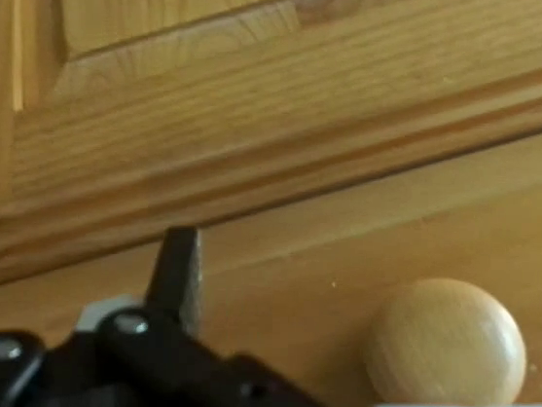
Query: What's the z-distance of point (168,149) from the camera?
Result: 11.4in
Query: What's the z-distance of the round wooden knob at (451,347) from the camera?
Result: 8.3in
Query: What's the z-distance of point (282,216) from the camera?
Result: 10.7in
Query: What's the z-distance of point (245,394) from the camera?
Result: 3.6in
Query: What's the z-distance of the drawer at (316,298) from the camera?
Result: 9.9in
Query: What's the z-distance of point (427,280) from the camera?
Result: 9.0in
